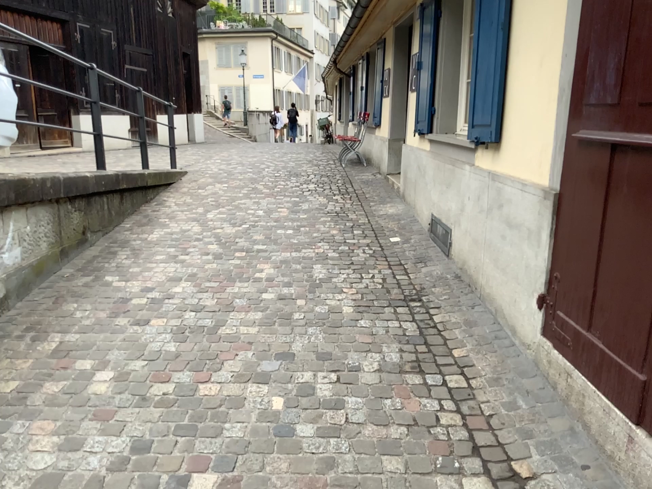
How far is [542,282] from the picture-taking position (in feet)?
8.11

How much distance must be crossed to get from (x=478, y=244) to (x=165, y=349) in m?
1.97

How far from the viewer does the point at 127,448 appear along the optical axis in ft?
7.04

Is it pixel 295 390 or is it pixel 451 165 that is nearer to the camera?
pixel 295 390

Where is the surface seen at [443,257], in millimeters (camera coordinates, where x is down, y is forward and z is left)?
(102, 4348, -998)

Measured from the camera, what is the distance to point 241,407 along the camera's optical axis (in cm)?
244

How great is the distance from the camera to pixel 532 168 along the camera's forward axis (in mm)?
2596

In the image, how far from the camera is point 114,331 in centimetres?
314

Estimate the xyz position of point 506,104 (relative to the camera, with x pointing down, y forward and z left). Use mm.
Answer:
(-763, 2904, -1012)

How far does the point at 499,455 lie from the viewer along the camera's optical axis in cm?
213

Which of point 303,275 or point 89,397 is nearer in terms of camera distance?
point 89,397

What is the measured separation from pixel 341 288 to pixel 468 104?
4.98 ft

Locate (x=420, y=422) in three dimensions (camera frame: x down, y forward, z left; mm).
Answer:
(780, 2342, -437)

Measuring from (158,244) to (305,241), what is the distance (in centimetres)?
133

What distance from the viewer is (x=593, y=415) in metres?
2.04

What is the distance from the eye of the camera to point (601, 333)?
2000 mm

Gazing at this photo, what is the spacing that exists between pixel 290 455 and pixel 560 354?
123 centimetres

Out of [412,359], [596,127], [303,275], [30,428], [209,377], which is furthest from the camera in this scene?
[303,275]

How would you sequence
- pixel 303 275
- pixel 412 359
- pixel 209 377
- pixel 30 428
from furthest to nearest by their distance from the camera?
1. pixel 303 275
2. pixel 412 359
3. pixel 209 377
4. pixel 30 428

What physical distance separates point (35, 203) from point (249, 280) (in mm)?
1624

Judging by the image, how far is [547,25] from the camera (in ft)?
8.00

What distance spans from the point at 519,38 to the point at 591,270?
1.35m

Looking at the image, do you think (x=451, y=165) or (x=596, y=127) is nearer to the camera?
(x=596, y=127)
